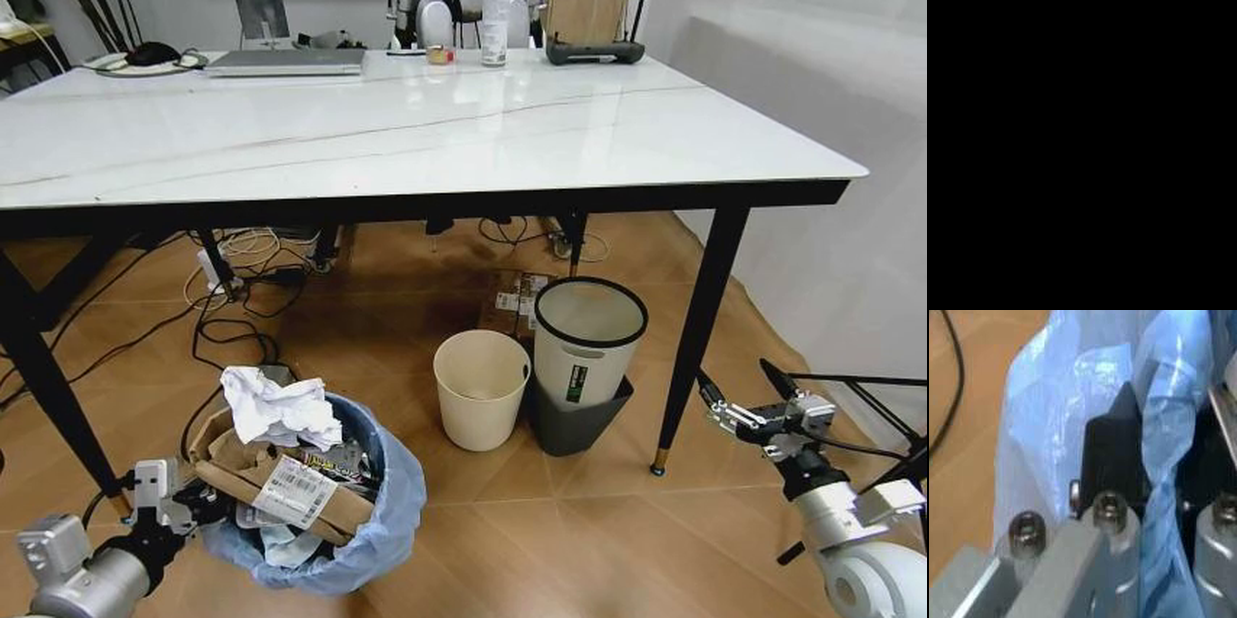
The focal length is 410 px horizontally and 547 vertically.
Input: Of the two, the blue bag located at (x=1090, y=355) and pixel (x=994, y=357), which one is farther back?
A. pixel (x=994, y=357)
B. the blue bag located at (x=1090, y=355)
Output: A
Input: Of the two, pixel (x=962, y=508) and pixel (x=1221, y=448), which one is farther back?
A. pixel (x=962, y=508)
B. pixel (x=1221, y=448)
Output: A
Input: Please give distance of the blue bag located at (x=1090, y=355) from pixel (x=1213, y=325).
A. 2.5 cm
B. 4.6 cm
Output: B
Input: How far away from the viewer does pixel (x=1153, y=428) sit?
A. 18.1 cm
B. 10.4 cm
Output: B
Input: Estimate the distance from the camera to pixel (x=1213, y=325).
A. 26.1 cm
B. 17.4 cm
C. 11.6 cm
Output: C
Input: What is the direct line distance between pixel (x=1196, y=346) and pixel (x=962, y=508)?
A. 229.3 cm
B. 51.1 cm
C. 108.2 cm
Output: B
